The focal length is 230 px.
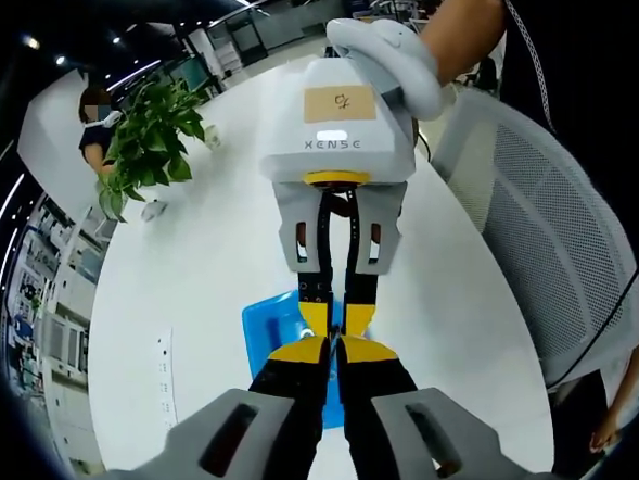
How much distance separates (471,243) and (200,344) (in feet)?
1.510

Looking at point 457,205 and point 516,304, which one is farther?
point 457,205

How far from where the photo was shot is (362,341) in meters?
0.103

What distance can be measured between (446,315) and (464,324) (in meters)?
0.028

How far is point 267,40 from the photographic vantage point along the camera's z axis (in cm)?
404.7

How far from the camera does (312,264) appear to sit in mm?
151

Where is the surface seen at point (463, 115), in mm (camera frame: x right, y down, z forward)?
(230, -199, 274)

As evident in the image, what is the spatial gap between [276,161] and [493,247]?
388mm

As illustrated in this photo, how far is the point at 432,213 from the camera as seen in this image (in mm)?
324

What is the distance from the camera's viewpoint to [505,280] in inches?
9.09

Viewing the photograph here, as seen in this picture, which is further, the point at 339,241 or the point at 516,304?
the point at 339,241

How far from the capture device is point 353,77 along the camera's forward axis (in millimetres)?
70

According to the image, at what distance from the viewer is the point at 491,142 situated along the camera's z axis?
0.256m

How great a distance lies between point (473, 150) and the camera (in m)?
0.297

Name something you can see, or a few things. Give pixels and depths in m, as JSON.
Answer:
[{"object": "container", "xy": [269, 326], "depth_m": 0.307}]

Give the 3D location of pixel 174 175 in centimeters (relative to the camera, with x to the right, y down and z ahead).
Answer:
(-36.5, -15.7, 47.3)

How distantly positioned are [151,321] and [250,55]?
6.363 metres

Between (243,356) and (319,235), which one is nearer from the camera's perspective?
(319,235)
